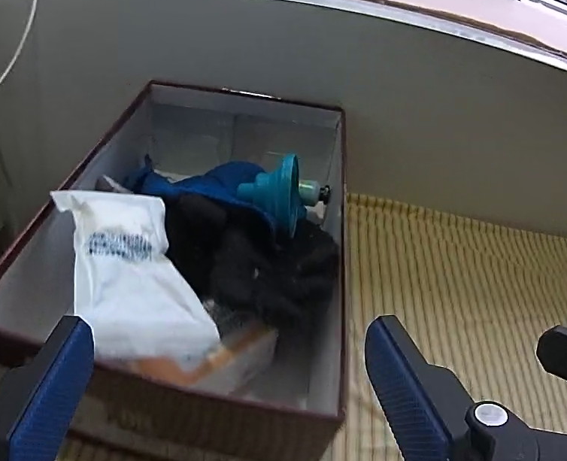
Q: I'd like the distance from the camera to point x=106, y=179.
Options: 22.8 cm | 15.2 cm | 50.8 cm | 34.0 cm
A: 34.0 cm
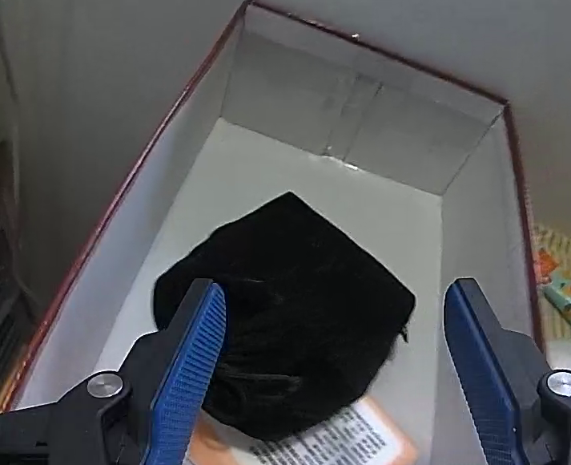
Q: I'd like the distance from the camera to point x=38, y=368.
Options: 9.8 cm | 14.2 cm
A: 14.2 cm
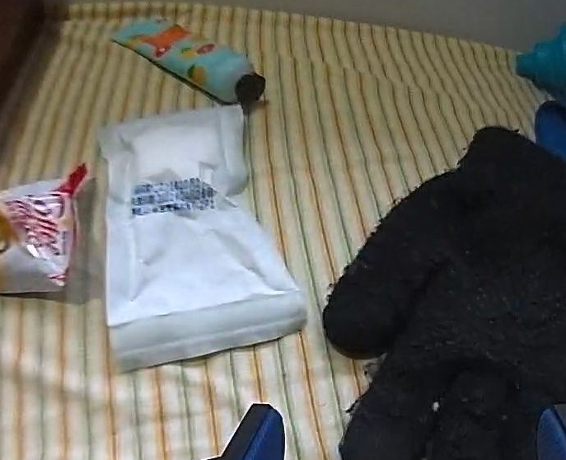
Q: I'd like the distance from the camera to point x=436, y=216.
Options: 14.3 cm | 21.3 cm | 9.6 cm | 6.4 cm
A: 21.3 cm
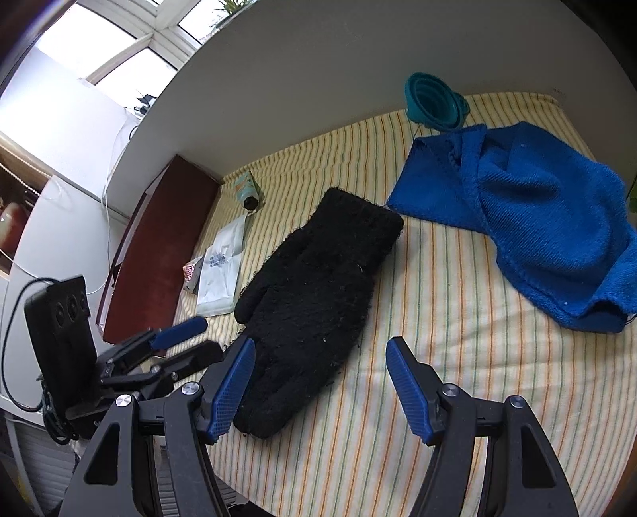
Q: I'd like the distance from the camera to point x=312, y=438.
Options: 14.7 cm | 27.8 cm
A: 14.7 cm
